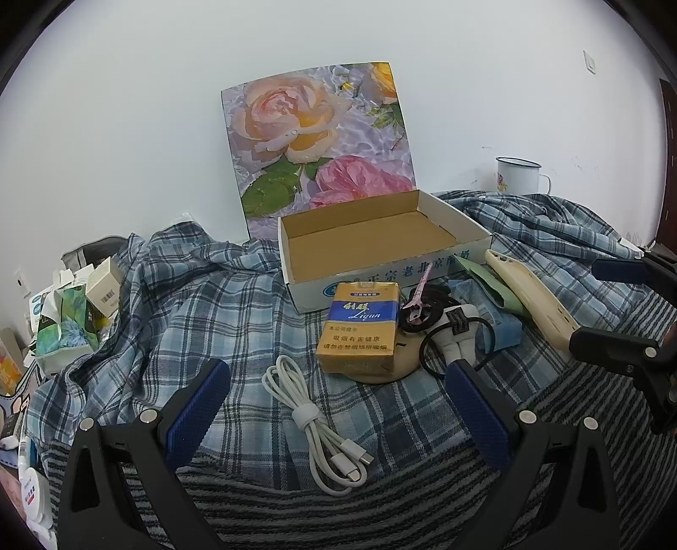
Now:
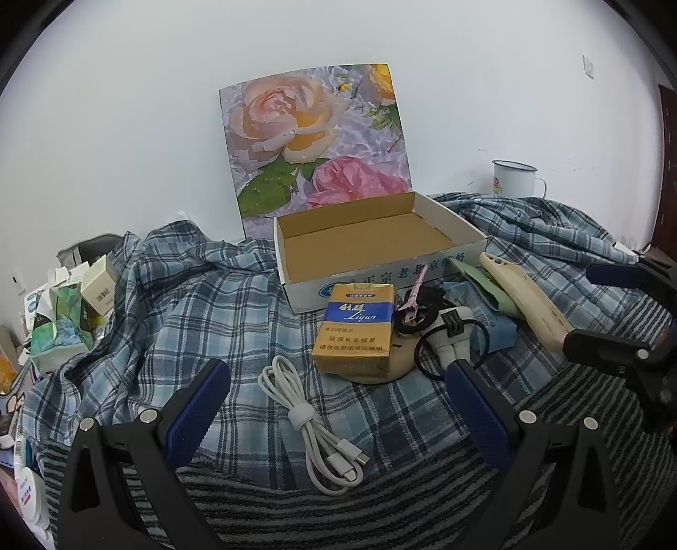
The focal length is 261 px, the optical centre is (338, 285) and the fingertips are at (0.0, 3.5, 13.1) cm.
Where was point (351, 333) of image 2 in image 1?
[355, 332]
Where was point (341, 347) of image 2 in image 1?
[345, 347]
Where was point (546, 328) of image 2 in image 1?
[552, 325]
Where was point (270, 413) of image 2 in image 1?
[274, 413]
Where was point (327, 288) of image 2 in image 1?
[331, 287]
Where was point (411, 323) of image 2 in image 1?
[416, 321]
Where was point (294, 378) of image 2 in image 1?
[298, 378]
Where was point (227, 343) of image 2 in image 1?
[231, 343]
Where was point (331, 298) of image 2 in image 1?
[335, 298]
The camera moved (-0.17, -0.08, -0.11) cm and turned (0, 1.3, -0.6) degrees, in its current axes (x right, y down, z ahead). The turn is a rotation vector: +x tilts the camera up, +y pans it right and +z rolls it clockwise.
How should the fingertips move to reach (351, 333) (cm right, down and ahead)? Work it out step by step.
In image 1: (355, 332)
Lens distortion: small
Corrected for the turn = (355, 332) rotated by (0, -1.3, 0.6) degrees = (349, 332)
Disparity in x = 349 - 351 = -2 px, too small to triangulate
Estimated depth ≈ 18.4 cm
Right of the camera = (x - centre x) * depth / focal length = (351 - 338) * 18.4 / 261 = 0.9 cm
Down from the camera = (y - centre y) * depth / focal length = (333 - 285) * 18.4 / 261 = 3.4 cm
Offset = (right, down, depth) - fingertips = (0.9, 3.4, 18.4) - (0.0, 3.5, 13.1) = (0.9, -0.1, 5.3) cm
If I closed now, would that point be between the fingertips? no
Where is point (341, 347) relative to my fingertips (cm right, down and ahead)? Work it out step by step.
In image 1: (345, 347)
Lens distortion: small
Corrected for the turn = (345, 347) rotated by (0, -1.3, 0.6) degrees = (338, 347)
Disparity in x = 338 - 341 = -3 px, too small to triangulate
Estimated depth ≈ 17.3 cm
Right of the camera = (x - centre x) * depth / focal length = (341 - 338) * 17.3 / 261 = 0.2 cm
Down from the camera = (y - centre y) * depth / focal length = (347 - 285) * 17.3 / 261 = 4.1 cm
Offset = (right, down, depth) - fingertips = (0.2, 4.1, 17.3) - (0.0, 3.5, 13.1) = (0.2, 0.6, 4.2) cm
If I closed now, would that point be between the fingertips? no
